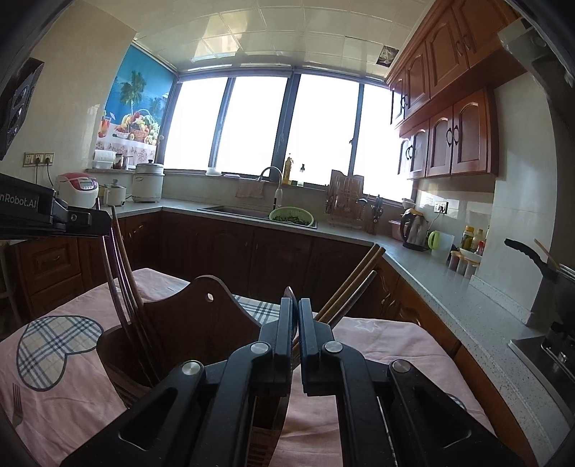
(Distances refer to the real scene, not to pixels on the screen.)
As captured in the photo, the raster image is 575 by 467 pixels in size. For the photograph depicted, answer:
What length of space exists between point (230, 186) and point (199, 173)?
1.102 ft

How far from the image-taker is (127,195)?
1.347m

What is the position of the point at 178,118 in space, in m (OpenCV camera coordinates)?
(-1.127, -1.262, 1.708)

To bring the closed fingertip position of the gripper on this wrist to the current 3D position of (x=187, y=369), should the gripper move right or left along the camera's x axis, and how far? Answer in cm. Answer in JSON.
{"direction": "left", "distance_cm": 3.6}

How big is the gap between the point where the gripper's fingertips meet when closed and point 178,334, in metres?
0.098

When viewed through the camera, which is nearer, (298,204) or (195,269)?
(195,269)

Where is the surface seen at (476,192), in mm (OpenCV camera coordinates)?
(989, -286, 856)

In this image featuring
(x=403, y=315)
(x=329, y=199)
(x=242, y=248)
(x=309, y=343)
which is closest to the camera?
(x=309, y=343)

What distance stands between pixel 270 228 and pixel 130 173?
1.247 m

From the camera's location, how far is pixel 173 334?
0.485 feet

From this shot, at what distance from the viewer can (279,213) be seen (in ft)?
4.814

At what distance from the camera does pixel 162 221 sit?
1261mm

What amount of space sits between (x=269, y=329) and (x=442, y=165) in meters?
1.190

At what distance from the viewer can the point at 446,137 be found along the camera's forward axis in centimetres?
84.0

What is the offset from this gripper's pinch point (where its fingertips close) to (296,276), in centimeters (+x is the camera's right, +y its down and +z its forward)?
(2.4, 13.5, 110.0)

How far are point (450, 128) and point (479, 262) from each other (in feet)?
2.141

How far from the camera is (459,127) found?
692mm

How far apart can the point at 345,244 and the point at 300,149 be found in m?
0.951

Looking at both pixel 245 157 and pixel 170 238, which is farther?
pixel 245 157

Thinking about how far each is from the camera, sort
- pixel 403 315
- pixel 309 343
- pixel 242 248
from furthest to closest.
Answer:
pixel 242 248 > pixel 403 315 > pixel 309 343

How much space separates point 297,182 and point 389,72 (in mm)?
1251

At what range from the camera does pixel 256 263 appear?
1240 mm

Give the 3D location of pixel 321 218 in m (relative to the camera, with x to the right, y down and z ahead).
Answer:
(0.221, -0.202, 1.636)

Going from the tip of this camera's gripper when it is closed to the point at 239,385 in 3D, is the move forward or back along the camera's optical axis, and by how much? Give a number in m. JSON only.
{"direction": "back", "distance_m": 0.075}

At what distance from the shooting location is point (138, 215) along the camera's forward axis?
1.043 metres

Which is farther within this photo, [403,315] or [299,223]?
[299,223]

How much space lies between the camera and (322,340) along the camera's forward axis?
0.084m
